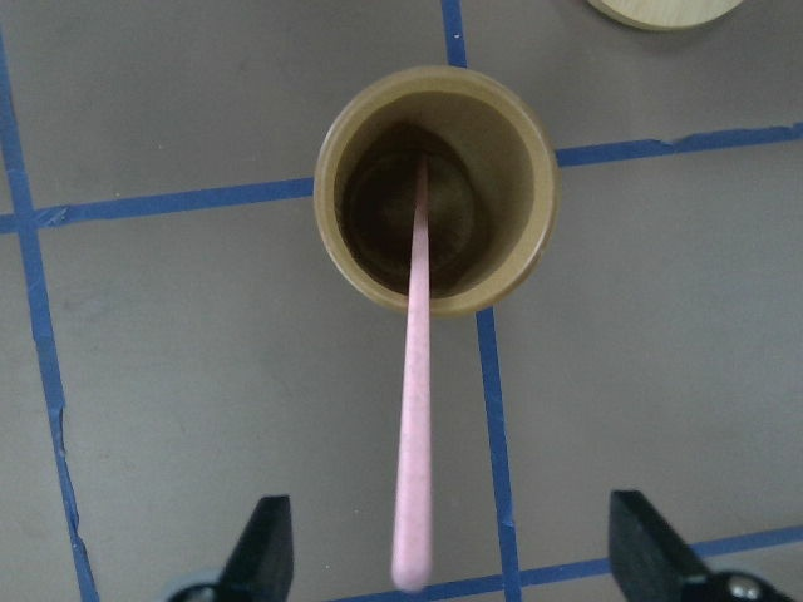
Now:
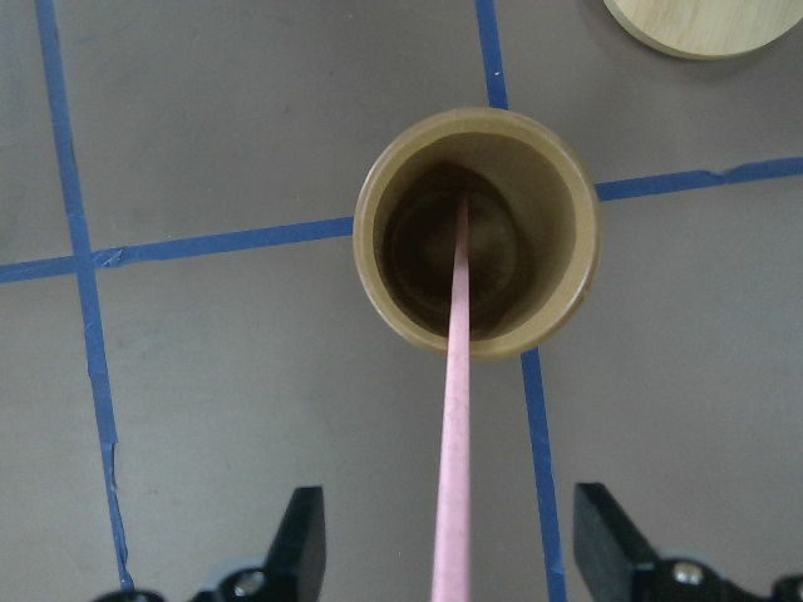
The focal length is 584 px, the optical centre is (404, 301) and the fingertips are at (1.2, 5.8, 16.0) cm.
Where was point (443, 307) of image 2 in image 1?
[401, 270]
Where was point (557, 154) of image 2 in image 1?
[517, 115]
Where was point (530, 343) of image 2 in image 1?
[488, 300]
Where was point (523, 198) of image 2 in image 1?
[482, 161]
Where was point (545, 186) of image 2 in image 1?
[504, 147]
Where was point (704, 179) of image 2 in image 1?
[655, 148]
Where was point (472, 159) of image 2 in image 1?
[432, 121]
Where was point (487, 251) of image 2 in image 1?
[445, 214]
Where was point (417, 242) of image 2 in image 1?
[375, 204]
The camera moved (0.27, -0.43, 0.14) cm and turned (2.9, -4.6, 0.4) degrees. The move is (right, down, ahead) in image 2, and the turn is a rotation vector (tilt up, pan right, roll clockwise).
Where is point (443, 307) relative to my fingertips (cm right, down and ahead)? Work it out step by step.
In image 1: (401, 270)
Lens distortion: small
Without the rotation = (401, 270) rotated by (-2.9, 4.6, -0.4) degrees = (448, 299)
Disparity in y = 299 - 307 = -8 px, too small to triangulate
Depth ≈ 30.6 cm
Right of the camera = (x - centre x) · depth / focal length = (443 - 404) · 30.6 / 584 = 2.0 cm
Down from the camera = (y - centre y) · depth / focal length = (307 - 301) · 30.6 / 584 = 0.3 cm
From the fingertips = (right, down, depth) - fingertips = (2.0, 0.3, 30.6) - (1.2, 5.8, 16.0) = (0.8, -5.5, 14.6) cm
If I closed now, would that point be between the fingertips? no
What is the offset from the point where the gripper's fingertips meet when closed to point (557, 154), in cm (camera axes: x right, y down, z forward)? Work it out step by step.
In image 1: (517, 115)
Lens distortion: small, but the parallax is too slight for a reliable depth
Depth ≈ 19.2 cm
Right of the camera = (x - centre x) · depth / focal length = (557 - 404) · 19.2 / 584 = 5.0 cm
Down from the camera = (y - centre y) · depth / focal length = (154 - 301) · 19.2 / 584 = -4.8 cm
From the fingertips = (right, down, depth) - fingertips = (5.0, -4.8, 19.2) - (1.2, 5.8, 16.0) = (3.8, -10.6, 3.2) cm
If I closed now, would that point be between the fingertips? no
